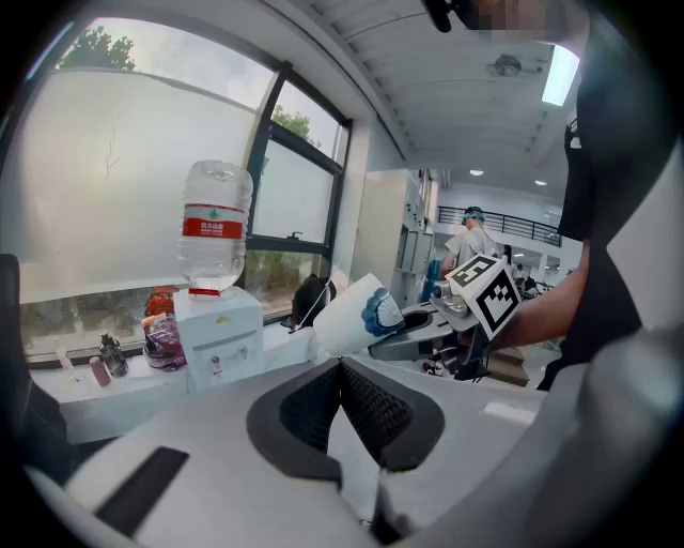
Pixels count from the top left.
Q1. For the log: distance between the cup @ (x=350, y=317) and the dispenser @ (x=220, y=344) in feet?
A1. 1.8 ft.

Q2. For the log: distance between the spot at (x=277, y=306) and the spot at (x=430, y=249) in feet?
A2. 5.2 ft.

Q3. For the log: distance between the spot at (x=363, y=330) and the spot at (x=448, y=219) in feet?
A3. 22.7 ft.

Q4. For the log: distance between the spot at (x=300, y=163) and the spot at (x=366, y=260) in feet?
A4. 3.4 ft.

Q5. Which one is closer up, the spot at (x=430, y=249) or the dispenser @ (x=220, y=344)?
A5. The dispenser @ (x=220, y=344).

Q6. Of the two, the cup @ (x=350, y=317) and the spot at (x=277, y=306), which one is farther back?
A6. The spot at (x=277, y=306).

